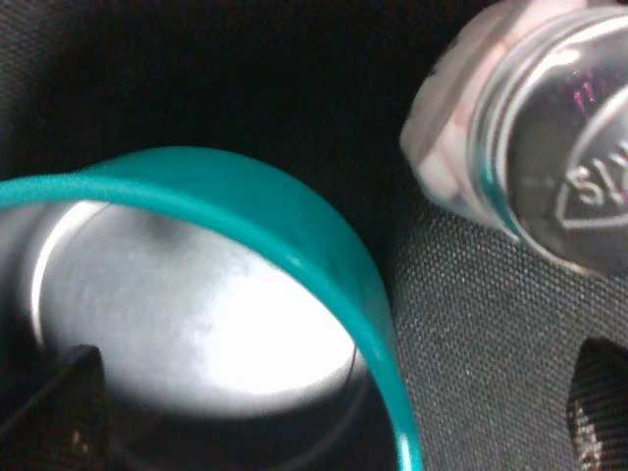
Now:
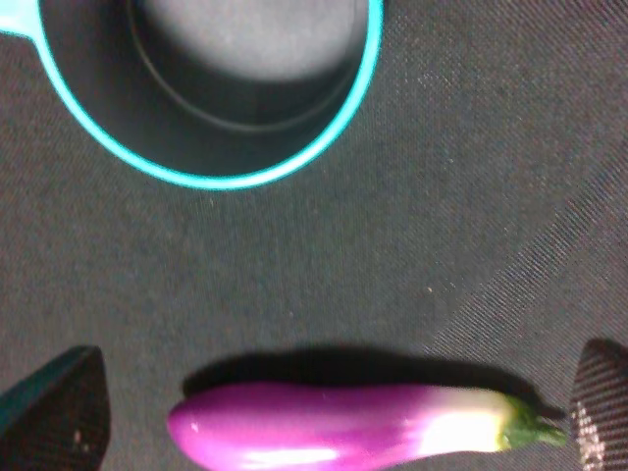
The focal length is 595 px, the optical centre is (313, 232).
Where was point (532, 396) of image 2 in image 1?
out of view
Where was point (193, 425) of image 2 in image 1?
out of view
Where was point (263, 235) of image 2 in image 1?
out of view
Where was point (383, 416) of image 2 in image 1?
out of view
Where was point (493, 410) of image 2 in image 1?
out of view
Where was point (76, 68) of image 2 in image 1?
out of view
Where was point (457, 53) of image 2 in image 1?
[511, 342]
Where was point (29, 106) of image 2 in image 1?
out of view
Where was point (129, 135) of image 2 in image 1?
out of view
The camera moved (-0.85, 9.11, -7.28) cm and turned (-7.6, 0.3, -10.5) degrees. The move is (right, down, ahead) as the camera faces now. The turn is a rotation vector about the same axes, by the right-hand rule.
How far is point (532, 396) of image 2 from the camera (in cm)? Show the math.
In image 1: out of view, so can't triangulate
Estimated depth: about 31.3 cm
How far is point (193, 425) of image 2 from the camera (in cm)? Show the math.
In image 1: out of view, so can't triangulate
Estimated depth: about 30.3 cm
